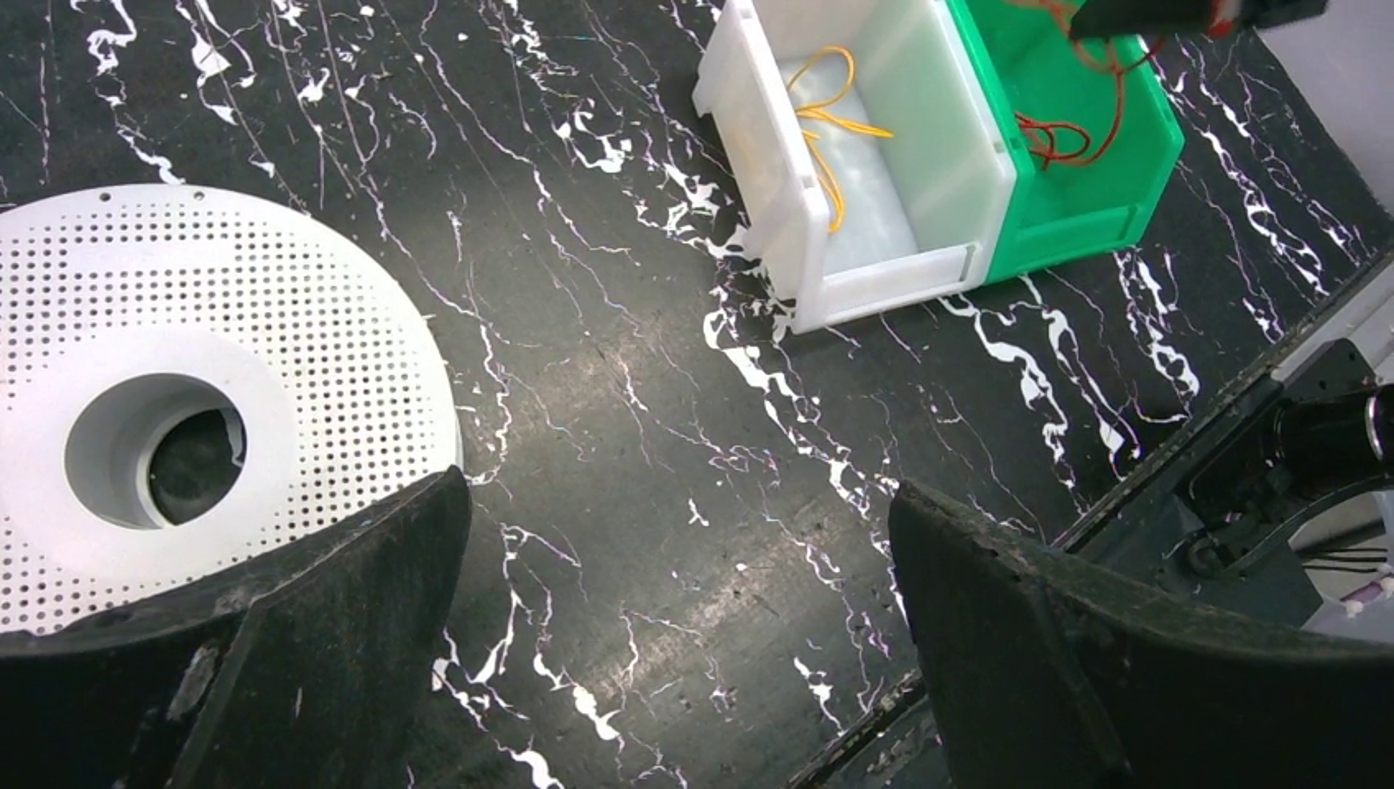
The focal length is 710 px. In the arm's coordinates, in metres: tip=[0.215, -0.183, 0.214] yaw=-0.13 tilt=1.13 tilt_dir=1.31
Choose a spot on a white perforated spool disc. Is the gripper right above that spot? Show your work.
White perforated spool disc: pixel (247, 378)
Going straight down, the gripper lands at: (563, 535)
Gap right in the image ≈ -0.123 m
Gap up in the image ≈ 0.049 m
Image right, in the arm's axes = (cos(yaw), sin(yaw)) = (cos(-0.13), sin(-0.13)) = (0.992, -0.130)
Image up, in the arm's axes = (-sin(yaw), cos(yaw)) = (0.130, 0.992)
Move = gap right · image right + gap up · image up = -0.123 · (0.992, -0.130) + 0.049 · (0.130, 0.992) = (-0.116, 0.065) m
Goal = tip + move = (0.215, -0.183) + (-0.116, 0.065) = (0.099, -0.118) m
Length of the move = √((-0.116)² + 0.065²) = 0.133 m
Lined up (within 0.02 m)? 0.133 ≥ 0.02, so no
